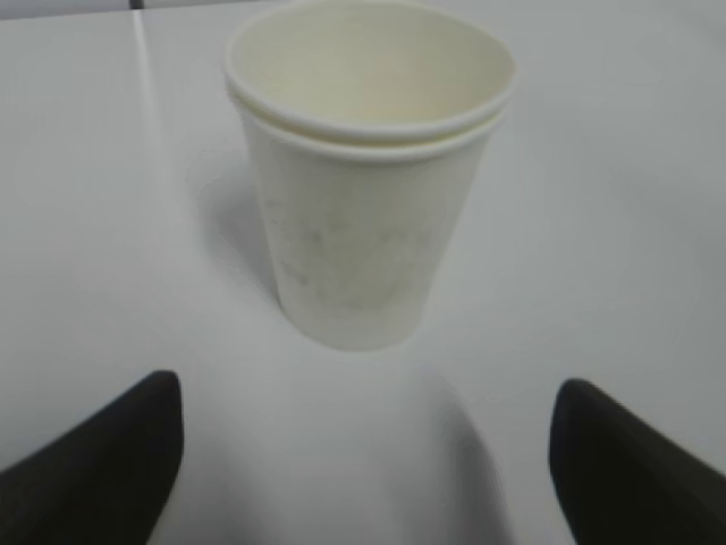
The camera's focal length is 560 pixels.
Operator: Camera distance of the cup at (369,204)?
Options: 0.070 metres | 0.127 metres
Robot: 0.127 metres
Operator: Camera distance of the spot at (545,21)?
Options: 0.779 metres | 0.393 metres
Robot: 0.393 metres
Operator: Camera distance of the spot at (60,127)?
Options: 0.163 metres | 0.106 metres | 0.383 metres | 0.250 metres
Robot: 0.250 metres
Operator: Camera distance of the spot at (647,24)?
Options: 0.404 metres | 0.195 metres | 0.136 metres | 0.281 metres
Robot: 0.404 metres
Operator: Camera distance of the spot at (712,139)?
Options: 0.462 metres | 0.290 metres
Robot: 0.290 metres
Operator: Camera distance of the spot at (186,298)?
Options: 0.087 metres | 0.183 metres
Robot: 0.183 metres
